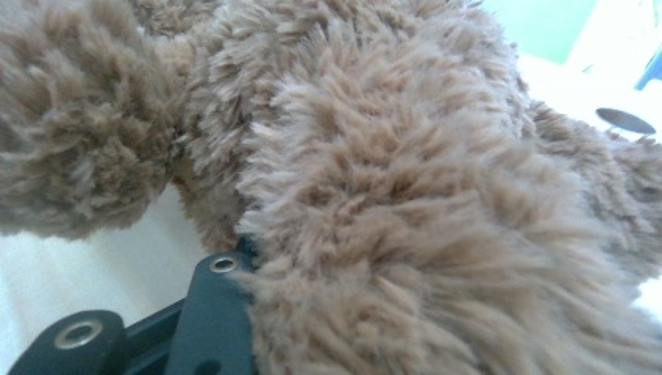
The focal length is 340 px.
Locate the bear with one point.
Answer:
(391, 194)

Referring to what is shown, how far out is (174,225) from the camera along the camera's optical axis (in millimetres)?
180

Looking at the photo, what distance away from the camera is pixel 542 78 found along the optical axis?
1.202ft

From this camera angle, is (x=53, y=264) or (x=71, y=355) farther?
(x=53, y=264)

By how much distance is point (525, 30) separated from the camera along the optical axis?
1.522 m

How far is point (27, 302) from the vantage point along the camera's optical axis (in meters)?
0.143

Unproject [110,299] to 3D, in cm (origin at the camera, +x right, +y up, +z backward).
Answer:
(-9.6, -4.9, -14.7)

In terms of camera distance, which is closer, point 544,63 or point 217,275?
point 217,275

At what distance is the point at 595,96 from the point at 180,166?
0.406 m

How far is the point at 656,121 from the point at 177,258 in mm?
417

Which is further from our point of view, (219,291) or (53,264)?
(53,264)

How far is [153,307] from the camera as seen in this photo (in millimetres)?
146

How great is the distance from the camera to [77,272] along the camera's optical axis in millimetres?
155

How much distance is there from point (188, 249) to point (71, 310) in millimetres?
51

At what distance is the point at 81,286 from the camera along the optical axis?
0.150 meters

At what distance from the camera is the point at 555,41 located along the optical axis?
1.486 m

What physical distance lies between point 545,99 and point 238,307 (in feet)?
1.209

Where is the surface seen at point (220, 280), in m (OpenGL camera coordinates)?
(-0.022, -0.019, -0.068)
